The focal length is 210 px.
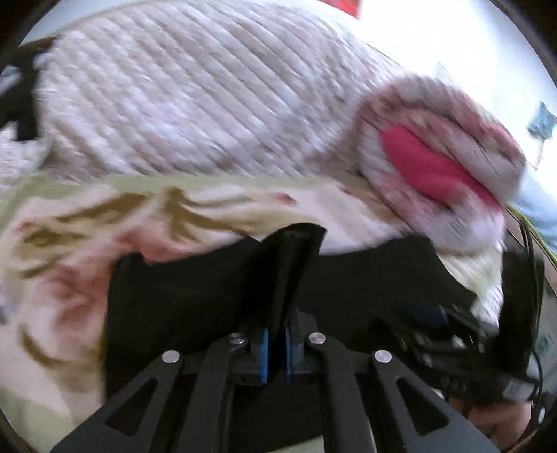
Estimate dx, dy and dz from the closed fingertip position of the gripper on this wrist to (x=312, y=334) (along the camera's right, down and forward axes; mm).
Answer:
(15, 2, -53)

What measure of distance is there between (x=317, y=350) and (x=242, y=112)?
1.528 feet

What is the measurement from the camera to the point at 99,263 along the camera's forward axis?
199mm

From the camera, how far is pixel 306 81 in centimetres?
39.3

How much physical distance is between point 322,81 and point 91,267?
582mm

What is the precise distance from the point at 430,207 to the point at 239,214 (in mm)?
415

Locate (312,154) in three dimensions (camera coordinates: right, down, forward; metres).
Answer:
(0.095, -0.217, 0.515)

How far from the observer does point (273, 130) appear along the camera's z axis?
435mm

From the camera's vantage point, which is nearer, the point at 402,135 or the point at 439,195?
the point at 439,195

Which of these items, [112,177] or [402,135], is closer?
[112,177]

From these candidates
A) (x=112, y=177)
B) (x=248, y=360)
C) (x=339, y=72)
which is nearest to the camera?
(x=248, y=360)

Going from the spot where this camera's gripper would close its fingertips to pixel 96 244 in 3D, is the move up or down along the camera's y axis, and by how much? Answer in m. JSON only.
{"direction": "up", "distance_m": 0.027}

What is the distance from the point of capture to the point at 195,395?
45 mm

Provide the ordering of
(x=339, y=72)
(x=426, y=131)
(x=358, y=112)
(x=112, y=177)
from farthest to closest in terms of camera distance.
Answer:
(x=358, y=112) → (x=339, y=72) → (x=426, y=131) → (x=112, y=177)

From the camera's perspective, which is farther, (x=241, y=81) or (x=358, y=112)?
(x=358, y=112)

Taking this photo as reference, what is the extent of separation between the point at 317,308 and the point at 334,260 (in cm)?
8.2

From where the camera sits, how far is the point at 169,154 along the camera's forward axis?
0.383 metres

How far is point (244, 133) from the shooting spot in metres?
0.421

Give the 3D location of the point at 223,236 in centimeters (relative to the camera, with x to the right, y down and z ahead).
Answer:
(-7.1, -0.4, 29.1)

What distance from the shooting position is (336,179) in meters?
0.513

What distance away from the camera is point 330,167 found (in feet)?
1.870

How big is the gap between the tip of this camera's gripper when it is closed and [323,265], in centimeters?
14.3

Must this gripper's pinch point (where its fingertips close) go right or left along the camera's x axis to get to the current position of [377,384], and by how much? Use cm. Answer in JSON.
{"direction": "right", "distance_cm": 3.2}

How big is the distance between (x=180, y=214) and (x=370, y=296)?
0.291 m

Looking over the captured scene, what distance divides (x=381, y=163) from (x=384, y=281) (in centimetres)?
40.5

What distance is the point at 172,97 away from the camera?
0.341m

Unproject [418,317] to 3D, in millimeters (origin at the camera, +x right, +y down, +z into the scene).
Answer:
(151, 83, 179)
